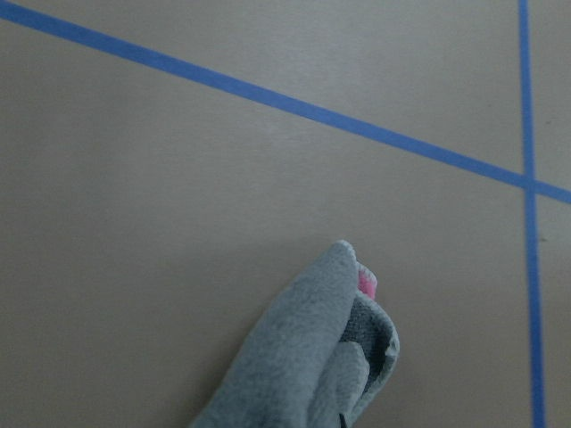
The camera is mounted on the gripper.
Prompt: Tell me the distance from the viewpoint to pixel (348, 362). Measure in centimeters. Just the number.
Response: 18.8

Prompt: Is pixel (11, 17) nearer the camera than pixel (290, 411), or is it the reverse?
Response: pixel (290, 411)

Prompt: Would pixel (337, 98) be farther from the viewpoint than pixel (325, 308)?
Response: yes

Prompt: From where this photo was taken, how far away is pixel (368, 91) in centimeters? Just the number.
Response: 26.4

Prompt: Quick check: how far is pixel (368, 91) from pixel (348, 362) in centimeters? Just the number.
Response: 16.7

Prompt: How far off is pixel (74, 361) from whoever took this picture in centimeters? Just the number.
Response: 18.0

Prompt: Tell me how far it is between pixel (325, 308) and pixel (290, 411). Measure in centimeters. Just the number.
Response: 4.9

